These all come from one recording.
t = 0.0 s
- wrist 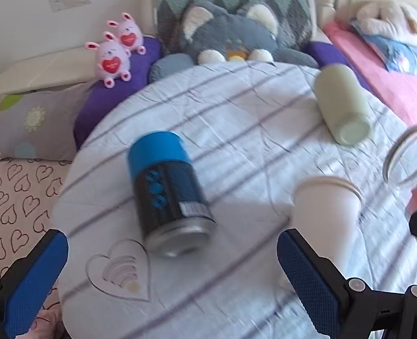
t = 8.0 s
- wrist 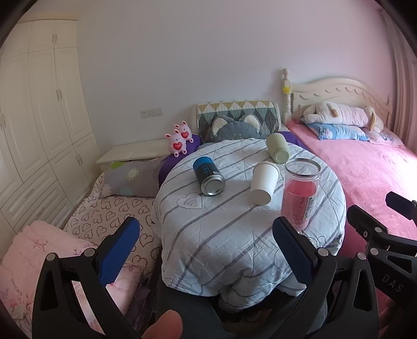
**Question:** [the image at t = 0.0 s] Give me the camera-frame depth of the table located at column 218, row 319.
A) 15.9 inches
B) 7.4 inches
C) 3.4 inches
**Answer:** B) 7.4 inches

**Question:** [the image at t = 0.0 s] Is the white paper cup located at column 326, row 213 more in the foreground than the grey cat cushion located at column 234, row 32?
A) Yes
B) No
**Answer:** A) Yes

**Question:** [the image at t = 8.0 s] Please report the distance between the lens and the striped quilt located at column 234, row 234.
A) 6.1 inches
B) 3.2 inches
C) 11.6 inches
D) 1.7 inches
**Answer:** C) 11.6 inches

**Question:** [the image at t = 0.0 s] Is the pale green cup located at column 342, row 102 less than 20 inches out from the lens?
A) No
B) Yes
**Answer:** B) Yes

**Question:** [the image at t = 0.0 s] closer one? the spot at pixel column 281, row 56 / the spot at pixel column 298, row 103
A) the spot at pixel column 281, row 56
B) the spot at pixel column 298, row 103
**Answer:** B) the spot at pixel column 298, row 103

